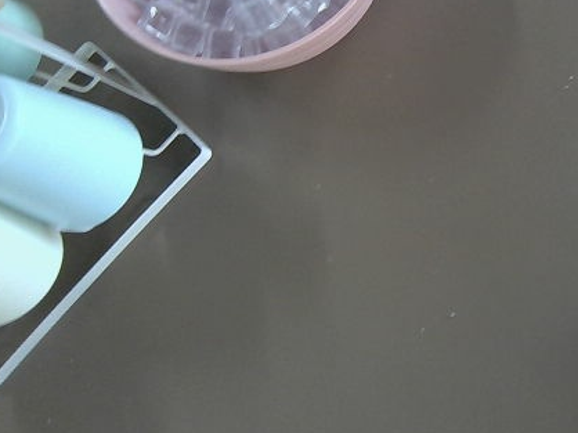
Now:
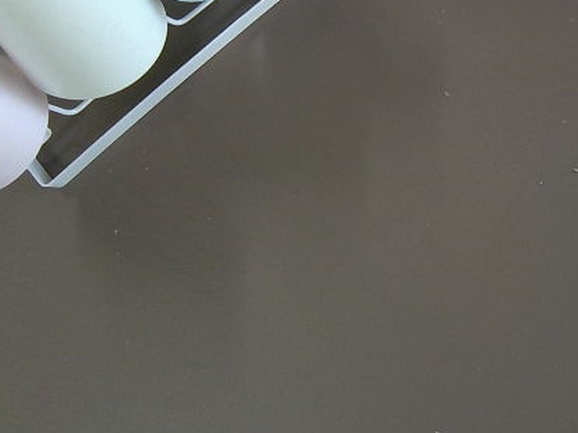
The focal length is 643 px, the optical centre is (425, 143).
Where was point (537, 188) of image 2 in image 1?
[417, 336]
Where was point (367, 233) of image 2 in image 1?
[271, 397]
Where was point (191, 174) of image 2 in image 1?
[111, 362]
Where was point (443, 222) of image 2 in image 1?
[337, 378]
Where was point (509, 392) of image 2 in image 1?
out of view
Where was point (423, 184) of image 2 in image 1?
[317, 345]
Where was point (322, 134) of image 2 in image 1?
[223, 310]
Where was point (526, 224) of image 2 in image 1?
[411, 371]
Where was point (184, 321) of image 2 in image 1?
out of view
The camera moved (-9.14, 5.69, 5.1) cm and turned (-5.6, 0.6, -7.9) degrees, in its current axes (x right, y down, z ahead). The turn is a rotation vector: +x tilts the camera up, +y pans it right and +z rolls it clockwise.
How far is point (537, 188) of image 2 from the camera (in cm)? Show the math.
Match in image 1: (417, 336)
Lens distortion: small
With the camera's turn undone = (417, 336) rotated by (5.6, -0.6, 7.9) degrees = (389, 266)
Disparity in x = 389 - 537 = -148 px
Pixels from centre = 389 - 425 = -36 px
Depth = (focal length × move right - pixels from centre × move ahead) / disparity = (643 × (-9.14) - (-36) × 5.1) / (-148) = (-5877.02 - (-183.6)) / (-148) = -5693.42 / (-148) = 38.5 cm
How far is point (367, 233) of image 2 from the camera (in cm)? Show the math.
Match in image 1: (271, 397)
Lens distortion: small
With the camera's turn undone = (271, 397) rotated by (5.6, -0.6, 7.9) degrees = (240, 305)
Disparity in x = 240 - 367 = -127 px
Pixels from centre = 240 - 425 = -185 px
Depth = (focal length × move right - pixels from centre × move ahead) / disparity = (643 × (-9.14) - (-185) × 5.1) / (-127) = (-5877.02 - (-943.5)) / (-127) = -4933.52 / (-127) = 38.8 cm
